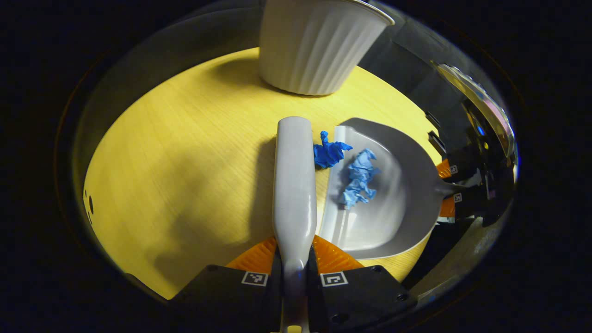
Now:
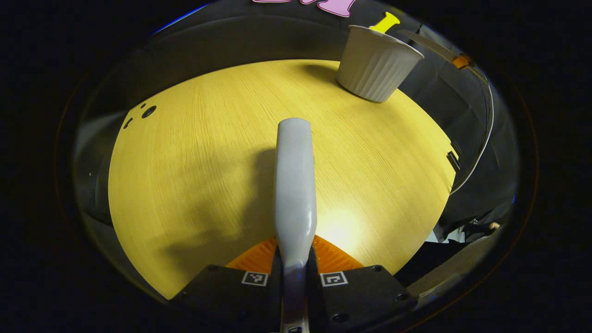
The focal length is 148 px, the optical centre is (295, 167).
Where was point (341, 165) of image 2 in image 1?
hidden
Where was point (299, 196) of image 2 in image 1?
moved
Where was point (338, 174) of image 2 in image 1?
hidden
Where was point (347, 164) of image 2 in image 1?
hidden
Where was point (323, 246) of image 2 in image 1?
on the gripper
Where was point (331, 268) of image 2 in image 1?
on the gripper
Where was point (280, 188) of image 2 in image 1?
moved
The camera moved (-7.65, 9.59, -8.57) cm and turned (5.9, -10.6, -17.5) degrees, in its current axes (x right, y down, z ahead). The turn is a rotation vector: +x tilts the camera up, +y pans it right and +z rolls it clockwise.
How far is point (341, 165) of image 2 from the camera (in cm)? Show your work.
Match in image 1: hidden, so can't triangulate
Depth by eye ≈ 21.3 cm
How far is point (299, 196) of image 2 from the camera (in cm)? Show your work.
Match in image 1: it moved, so can't triangulate
Depth by eye ≈ 10.9 cm
